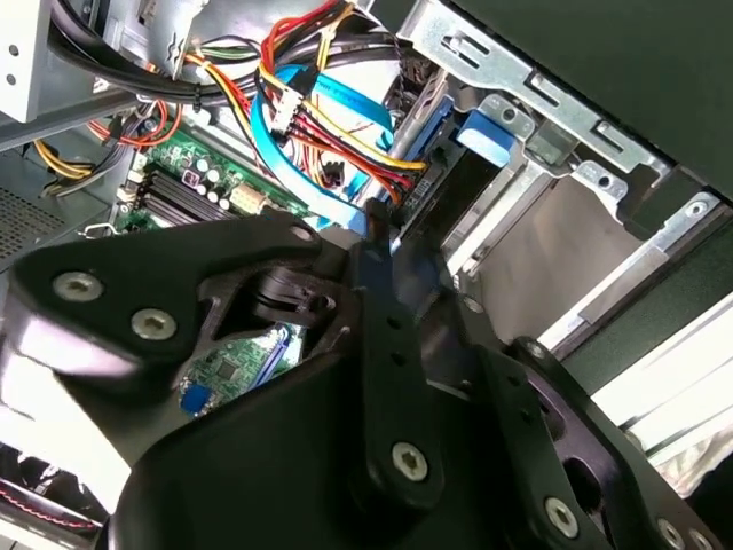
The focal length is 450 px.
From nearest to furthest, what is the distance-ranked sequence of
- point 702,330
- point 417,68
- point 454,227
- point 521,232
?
point 454,227, point 417,68, point 521,232, point 702,330

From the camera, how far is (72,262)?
72 millimetres

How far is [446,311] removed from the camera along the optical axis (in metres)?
0.122

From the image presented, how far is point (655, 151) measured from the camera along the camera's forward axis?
12.1 cm

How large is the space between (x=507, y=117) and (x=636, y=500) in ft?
0.332

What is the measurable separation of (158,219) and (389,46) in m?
0.221

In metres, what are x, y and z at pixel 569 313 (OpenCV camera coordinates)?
(0.069, 0.014, 0.152)

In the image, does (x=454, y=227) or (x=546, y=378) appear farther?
(x=454, y=227)

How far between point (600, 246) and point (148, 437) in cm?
16.5

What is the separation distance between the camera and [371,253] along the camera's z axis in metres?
0.124

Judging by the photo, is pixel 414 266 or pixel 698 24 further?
pixel 414 266

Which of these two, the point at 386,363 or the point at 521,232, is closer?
the point at 386,363

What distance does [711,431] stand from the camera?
37.8 cm

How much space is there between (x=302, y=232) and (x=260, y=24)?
0.218 metres

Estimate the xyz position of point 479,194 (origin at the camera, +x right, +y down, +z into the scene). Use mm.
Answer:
(38, -26, 150)

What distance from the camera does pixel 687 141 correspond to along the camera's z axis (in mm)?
113

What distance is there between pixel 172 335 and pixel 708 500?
84.8 centimetres

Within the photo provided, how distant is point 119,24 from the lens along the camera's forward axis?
0.917ft

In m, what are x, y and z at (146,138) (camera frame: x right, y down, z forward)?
(-0.139, -0.086, 0.286)

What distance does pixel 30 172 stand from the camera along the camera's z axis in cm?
33.5

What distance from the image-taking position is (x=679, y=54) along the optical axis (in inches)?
4.11

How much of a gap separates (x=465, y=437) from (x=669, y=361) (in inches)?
13.71

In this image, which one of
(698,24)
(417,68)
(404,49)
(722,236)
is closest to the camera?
(698,24)
